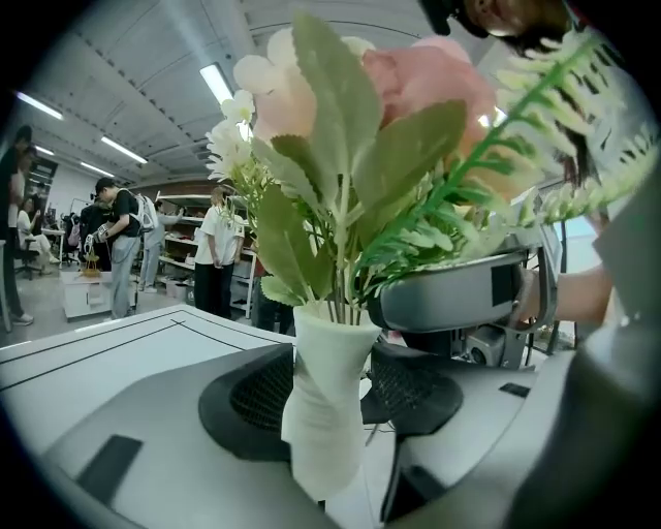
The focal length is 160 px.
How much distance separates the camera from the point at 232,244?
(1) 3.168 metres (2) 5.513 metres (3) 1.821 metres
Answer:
3
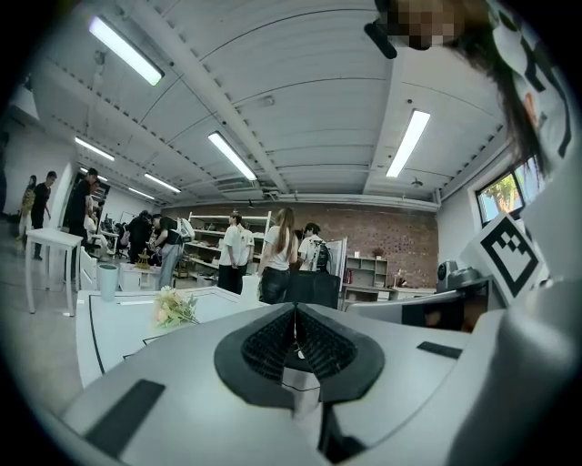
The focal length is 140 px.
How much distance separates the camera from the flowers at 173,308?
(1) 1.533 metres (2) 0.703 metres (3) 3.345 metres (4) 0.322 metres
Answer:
4
